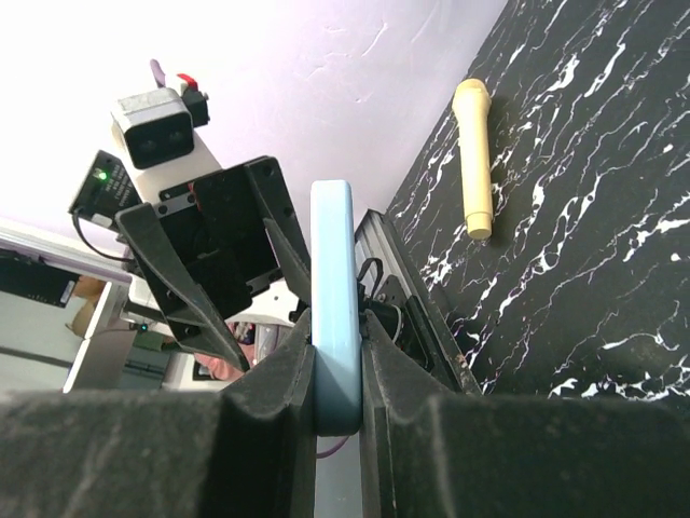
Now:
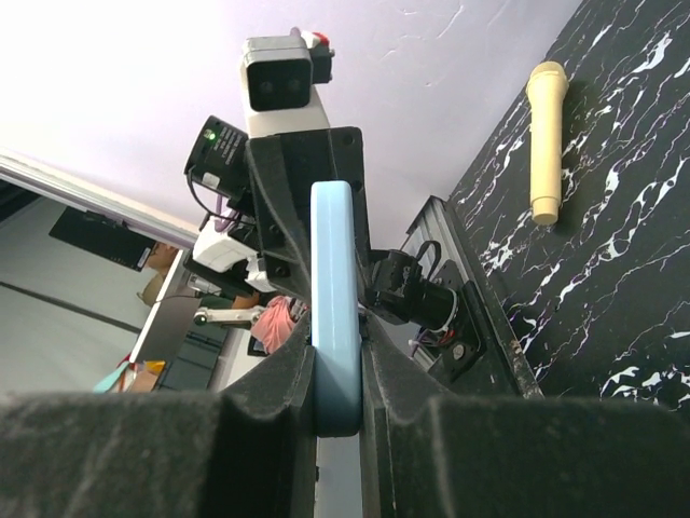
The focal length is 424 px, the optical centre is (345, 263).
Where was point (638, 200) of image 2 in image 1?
[563, 214]
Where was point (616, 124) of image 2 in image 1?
[537, 140]
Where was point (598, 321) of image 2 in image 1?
[537, 334]
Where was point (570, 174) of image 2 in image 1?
[500, 188]
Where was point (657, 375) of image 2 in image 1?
[593, 386]
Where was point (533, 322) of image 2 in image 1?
[476, 336]
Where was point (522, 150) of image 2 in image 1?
[453, 164]
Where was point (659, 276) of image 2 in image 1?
[587, 289]
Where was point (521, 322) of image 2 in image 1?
[465, 336]
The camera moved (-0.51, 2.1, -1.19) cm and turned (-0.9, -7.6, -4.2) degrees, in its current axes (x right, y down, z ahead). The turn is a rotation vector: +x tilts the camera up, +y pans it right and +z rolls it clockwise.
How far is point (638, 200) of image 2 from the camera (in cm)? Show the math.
Match in image 1: (563, 214)
Lens distortion: small
With the camera's turn undone = (563, 214) rotated by (0.9, 7.6, 4.2) degrees = (644, 223)
Parallax in y = 223 - 200 = 23 px
Pixels from centre = 223 - 263 = -40 px
Depth = (focal length * move down - pixels from centre * move ahead) / parallax = (424 * 2.1 - (-40) * (-1.19)) / 23 = (890.4 - 47.6) / 23 = 842.8 / 23 = 36.6 cm
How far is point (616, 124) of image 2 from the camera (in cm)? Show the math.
Match in image 1: (537, 140)
Lens distortion: small
With the camera's turn undone = (537, 140) rotated by (0.9, 7.6, 4.2) degrees = (620, 141)
Parallax in y = 141 - 124 = 17 px
Pixels from centre = 141 - 263 = -122 px
Depth = (focal length * move down - pixels from centre * move ahead) / parallax = (424 * 2.1 - (-122) * (-1.19)) / 17 = (890.4 - 145.18) / 17 = 745.22 / 17 = 43.8 cm
